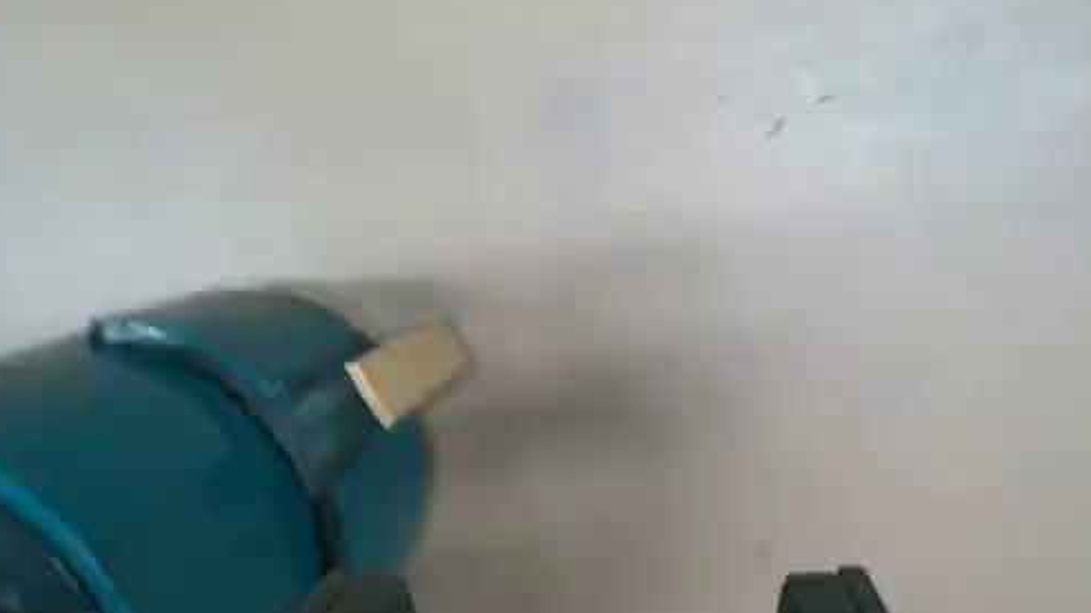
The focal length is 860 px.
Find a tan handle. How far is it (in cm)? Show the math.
Position in the image: (407, 369)
Edges: (393, 337), (427, 400)
Size in the image = √((427 - 393)² + (400 - 337)²) = 72 px
Real size ≈ 4.1 cm
Distance = focal length × real size / size in the image = 860 × 4.1 / 72 = 49.0 cm
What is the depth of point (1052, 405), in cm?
52.9
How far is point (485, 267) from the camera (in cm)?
53.2
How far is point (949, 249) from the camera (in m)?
0.52
